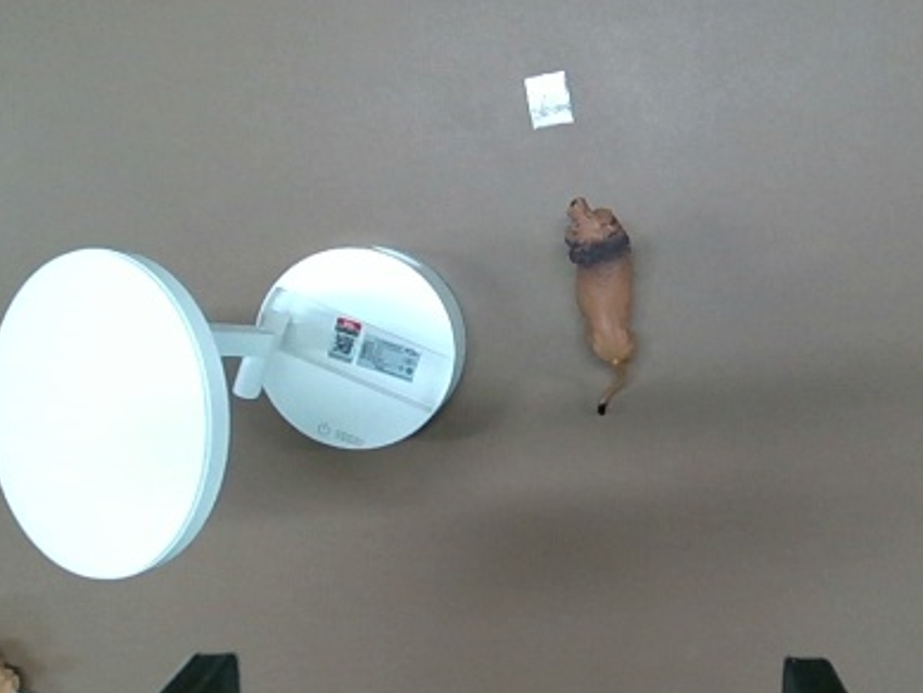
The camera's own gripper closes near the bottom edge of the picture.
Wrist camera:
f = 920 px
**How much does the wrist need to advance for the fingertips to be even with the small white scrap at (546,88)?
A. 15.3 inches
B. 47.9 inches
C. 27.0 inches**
A.

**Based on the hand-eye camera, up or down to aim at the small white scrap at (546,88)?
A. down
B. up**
B.

